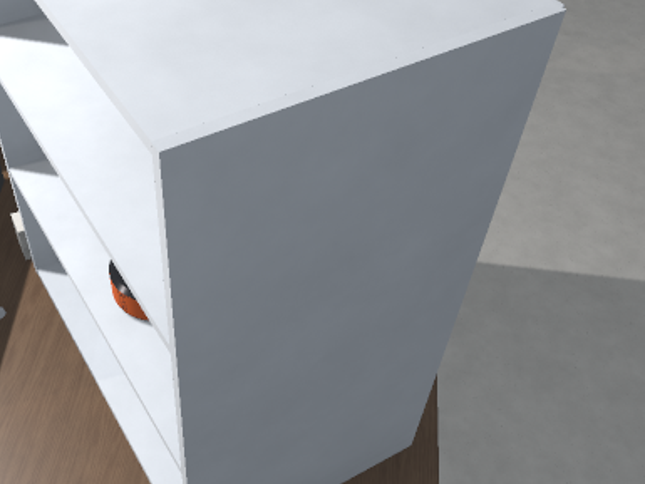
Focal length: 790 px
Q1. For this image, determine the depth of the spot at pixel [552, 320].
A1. Roughly 72.9 inches.

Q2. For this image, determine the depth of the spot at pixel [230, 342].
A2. Roughly 19.5 inches.

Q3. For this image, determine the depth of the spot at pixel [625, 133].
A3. Roughly 92.9 inches.

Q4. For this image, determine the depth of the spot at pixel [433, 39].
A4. Roughly 17.3 inches.

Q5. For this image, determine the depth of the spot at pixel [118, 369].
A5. Roughly 33.0 inches.

